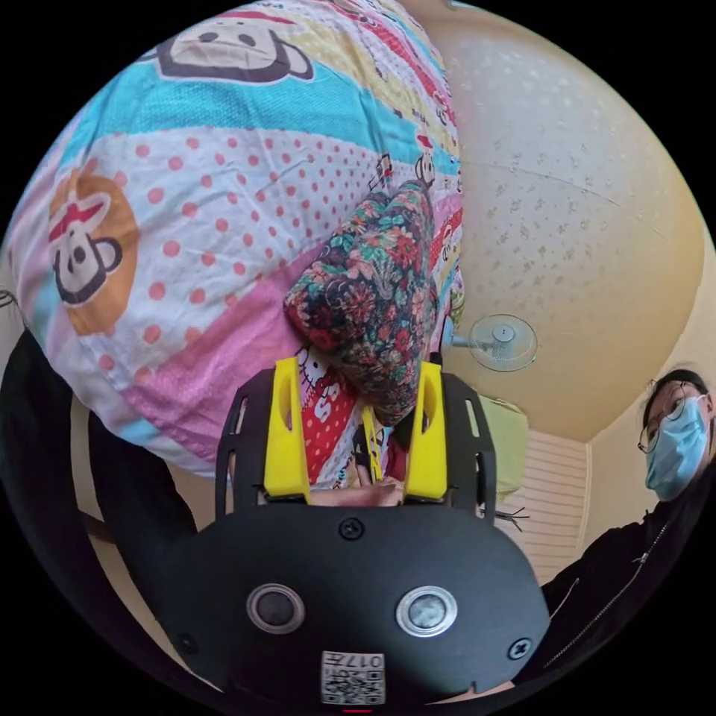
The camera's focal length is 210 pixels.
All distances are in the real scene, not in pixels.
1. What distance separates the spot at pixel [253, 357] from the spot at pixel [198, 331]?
4.5 centimeters
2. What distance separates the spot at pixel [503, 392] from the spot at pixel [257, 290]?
220.3 centimeters
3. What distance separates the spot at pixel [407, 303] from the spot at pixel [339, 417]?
16.0 centimeters
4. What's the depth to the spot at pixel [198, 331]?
9.4 centimeters
